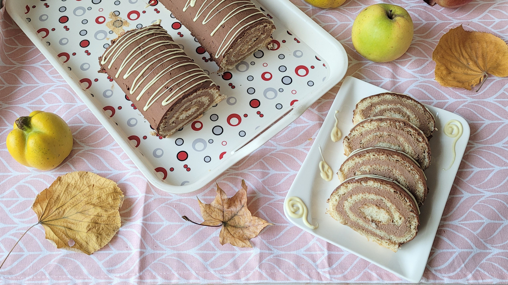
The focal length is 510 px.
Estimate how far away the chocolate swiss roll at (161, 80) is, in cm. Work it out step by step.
Endpoints: (118, 36), (196, 119)
True size ~ 13.3 cm
Size in pixels = sqrt((196 - 118)**2 + (119 - 36)**2) = 114 px
Distance from the camera = focal length * true size / size in pixels = 510 * 13.3 / 114 = 59.5 cm
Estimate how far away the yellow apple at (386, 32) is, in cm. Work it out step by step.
Endpoints: (351, 32), (413, 32)
True size ~ 7.4 cm
Size in pixels = 413 - 351 = 62 px
Distance from the camera = focal length * true size / size in pixels = 510 * 7.4 / 62 = 60.9 cm
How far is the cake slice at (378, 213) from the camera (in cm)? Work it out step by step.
Endpoints: (334, 189), (416, 233)
True size ~ 9.8 cm
Size in pixels = sqrt((416 - 334)**2 + (233 - 189)**2) = 93 px
Distance from the camera = focal length * true size / size in pixels = 510 * 9.8 / 93 = 53.7 cm
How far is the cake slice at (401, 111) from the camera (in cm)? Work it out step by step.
Endpoints: (355, 105), (435, 121)
True size ~ 9.2 cm
Size in pixels = sqrt((435 - 355)**2 + (121 - 105)**2) = 82 px
Distance from the camera = focal length * true size / size in pixels = 510 * 9.2 / 82 = 57.2 cm
